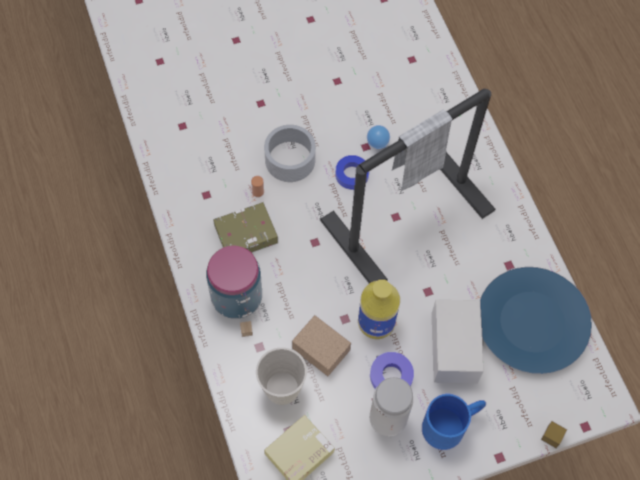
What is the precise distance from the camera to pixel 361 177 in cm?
154.9

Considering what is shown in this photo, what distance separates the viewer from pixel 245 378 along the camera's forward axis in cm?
170.2

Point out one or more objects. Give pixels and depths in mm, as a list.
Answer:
- plate (535, 320): 1749 mm

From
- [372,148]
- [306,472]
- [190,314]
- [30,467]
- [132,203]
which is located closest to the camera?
[306,472]

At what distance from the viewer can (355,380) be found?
5.588 feet

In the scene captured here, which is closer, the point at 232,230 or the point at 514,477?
the point at 232,230

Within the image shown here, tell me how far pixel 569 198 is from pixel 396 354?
1.292 metres

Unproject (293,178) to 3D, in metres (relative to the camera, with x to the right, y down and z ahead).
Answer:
(-0.047, -0.109, 1.847)

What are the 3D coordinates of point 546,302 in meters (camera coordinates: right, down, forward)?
(0.382, 0.105, 1.763)

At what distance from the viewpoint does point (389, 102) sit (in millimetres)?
1935

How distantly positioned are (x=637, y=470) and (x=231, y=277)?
1.345m

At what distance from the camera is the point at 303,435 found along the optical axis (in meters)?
1.632

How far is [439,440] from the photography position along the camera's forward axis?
5.289 ft

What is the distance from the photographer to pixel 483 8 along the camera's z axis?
10.184 feet

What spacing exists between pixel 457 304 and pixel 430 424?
0.211 metres

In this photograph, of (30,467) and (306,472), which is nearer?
(306,472)

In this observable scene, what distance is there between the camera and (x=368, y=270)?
5.823 feet

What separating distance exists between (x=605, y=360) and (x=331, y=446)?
480 millimetres
